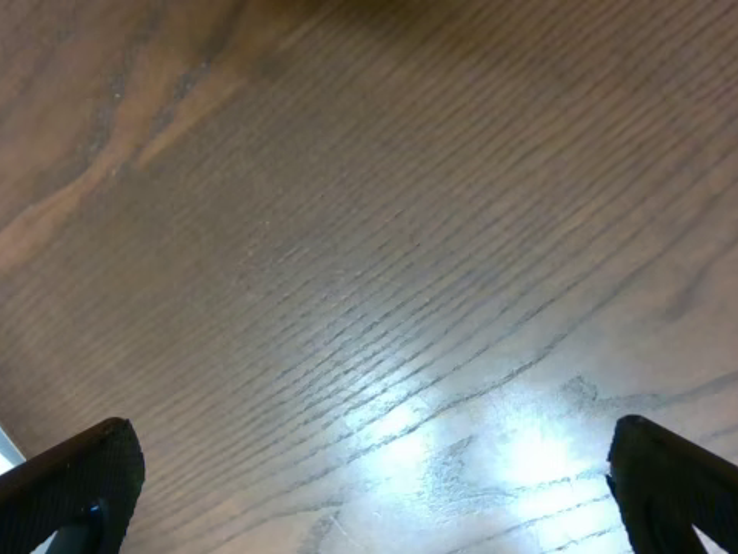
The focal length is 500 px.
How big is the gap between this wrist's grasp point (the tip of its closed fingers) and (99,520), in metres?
0.047

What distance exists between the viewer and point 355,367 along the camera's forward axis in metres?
0.223

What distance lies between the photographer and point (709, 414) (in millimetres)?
216

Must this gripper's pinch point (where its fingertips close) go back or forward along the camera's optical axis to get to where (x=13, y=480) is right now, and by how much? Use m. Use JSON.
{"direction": "back", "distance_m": 0.027}

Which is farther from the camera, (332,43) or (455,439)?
(455,439)

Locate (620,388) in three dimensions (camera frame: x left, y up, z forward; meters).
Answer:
(-0.109, -0.048, 0.216)

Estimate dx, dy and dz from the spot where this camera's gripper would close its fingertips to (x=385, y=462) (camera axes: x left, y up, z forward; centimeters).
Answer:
(-0.8, -5.3, 14.0)

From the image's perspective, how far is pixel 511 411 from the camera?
22.3 cm

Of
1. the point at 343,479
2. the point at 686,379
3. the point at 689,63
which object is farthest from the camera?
the point at 343,479

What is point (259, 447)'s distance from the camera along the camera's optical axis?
0.238 m

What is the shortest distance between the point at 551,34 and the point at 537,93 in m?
0.021

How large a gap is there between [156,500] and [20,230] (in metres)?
0.146

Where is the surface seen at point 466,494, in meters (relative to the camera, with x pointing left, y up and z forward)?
(-0.046, -0.103, 0.236)

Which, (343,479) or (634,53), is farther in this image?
(343,479)

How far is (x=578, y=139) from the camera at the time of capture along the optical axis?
19.1 centimetres

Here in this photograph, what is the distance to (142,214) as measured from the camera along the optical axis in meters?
0.212

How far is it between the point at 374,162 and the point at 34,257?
6.23 inches

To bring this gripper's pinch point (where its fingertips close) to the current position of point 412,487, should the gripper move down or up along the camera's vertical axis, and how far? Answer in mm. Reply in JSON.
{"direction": "down", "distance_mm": 65}

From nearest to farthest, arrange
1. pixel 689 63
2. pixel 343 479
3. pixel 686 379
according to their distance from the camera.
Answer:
1. pixel 689 63
2. pixel 686 379
3. pixel 343 479

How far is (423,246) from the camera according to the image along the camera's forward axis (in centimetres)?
20.7

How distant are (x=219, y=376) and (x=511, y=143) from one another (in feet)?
0.532

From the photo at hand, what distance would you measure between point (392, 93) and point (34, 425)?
23.4 centimetres

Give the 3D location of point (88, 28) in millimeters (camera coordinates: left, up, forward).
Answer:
(111, 98, 194)

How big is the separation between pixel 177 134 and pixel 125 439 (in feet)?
0.474

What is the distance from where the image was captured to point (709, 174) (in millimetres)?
191

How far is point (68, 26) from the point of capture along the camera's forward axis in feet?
0.636

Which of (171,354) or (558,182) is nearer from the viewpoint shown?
(558,182)
